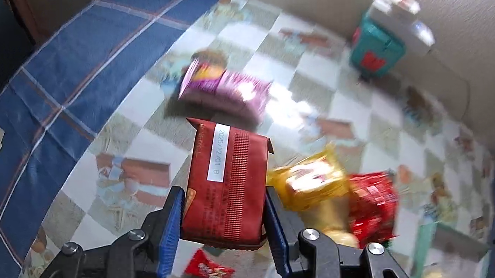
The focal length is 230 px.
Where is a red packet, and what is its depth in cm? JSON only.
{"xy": [226, 186], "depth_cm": 10.7}
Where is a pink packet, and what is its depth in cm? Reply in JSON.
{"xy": [208, 84], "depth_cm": 24.6}
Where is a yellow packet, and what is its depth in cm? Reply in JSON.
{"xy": [302, 184], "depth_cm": 19.3}
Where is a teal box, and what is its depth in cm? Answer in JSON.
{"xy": [376, 51], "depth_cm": 27.4}
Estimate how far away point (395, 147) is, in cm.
26.0
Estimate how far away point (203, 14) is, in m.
0.358
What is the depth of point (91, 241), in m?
0.195
